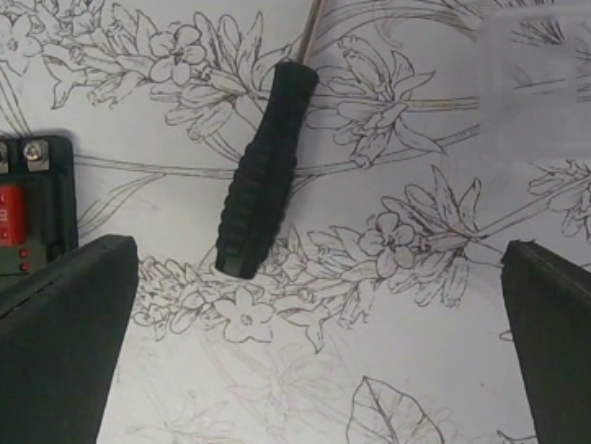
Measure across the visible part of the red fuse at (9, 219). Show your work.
Real size ≈ 1.9 cm
Opposite edges: (9, 185), (9, 245)
Size in pixels = 245 − 185 = 60 px
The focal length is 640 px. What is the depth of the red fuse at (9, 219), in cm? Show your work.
Distance from the camera = focal length × real size / size in pixels = 640 × 1.9 / 60 = 20.3 cm
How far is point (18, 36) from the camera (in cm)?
23.4
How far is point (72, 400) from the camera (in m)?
0.111
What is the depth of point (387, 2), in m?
0.226
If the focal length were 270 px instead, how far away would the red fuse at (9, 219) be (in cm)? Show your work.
Distance from the camera = focal length × real size / size in pixels = 270 × 1.9 / 60 = 8.6 cm
